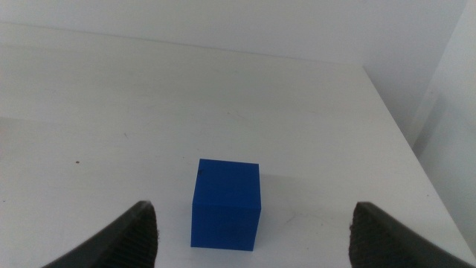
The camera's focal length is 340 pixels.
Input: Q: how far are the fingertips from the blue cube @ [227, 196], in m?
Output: approx. 0.127 m
